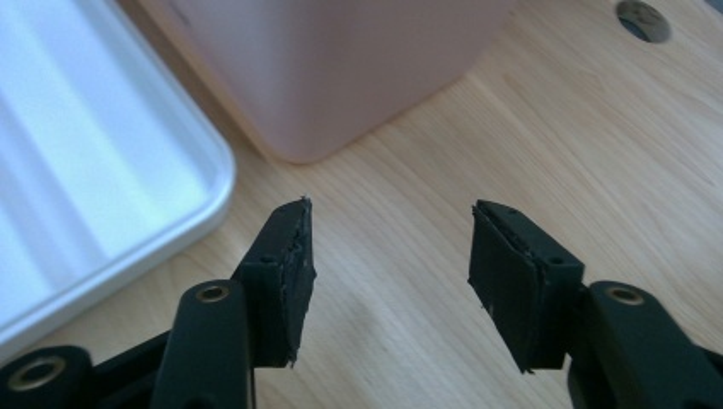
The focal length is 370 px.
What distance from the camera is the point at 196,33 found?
173 millimetres

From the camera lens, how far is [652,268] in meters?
0.205

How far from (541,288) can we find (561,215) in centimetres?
15.8

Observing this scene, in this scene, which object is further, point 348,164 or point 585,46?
point 585,46

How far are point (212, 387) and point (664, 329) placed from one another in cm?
6.8

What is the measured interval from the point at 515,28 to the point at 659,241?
0.557 ft

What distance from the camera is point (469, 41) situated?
0.196 meters

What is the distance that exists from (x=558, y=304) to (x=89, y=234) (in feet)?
0.578

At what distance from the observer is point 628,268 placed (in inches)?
7.96

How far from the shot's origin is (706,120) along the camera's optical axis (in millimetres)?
264

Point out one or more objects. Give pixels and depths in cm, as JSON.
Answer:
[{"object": "box", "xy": [341, 58], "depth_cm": 13.5}]

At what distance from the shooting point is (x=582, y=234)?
0.675 ft

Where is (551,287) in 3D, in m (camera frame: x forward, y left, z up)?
(0.071, -0.036, -0.016)

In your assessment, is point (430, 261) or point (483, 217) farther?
point (430, 261)

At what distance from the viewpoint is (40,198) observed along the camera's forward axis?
160 millimetres

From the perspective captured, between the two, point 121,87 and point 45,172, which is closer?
point 45,172

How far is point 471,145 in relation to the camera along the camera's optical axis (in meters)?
0.217

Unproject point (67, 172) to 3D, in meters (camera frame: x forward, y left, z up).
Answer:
(0.167, 0.133, 0.014)
